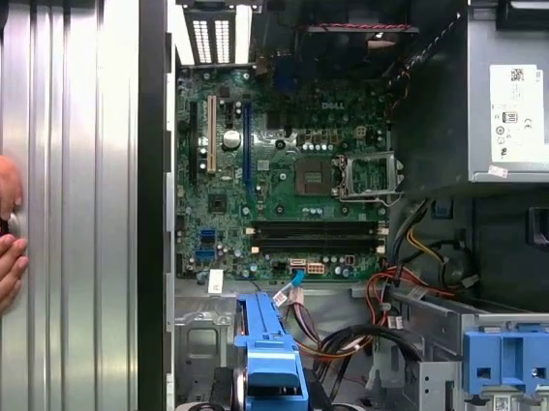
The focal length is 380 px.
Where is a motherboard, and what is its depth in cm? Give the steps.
Location: (288, 176)
Opposite edges: (285, 276), (289, 93)
Apparent span = √((289 − 285)² + (276 − 93)²) = 183 px
Actual span ≈ 21.3 cm
Depth = focal length × actual span / apparent span = 380 × 21.3 / 183 = 44.2 cm
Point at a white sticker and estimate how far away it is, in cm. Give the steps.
Location: (517, 96)
Opposite edges: (516, 65), (518, 162)
Apparent span = √((518 − 516)² + (162 − 65)²) = 97 px
Actual span ≈ 7.7 cm
Depth = focal length × actual span / apparent span = 380 × 7.7 / 97 = 30.2 cm
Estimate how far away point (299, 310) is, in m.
0.434
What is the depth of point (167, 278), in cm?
29.1
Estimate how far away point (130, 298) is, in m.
0.458
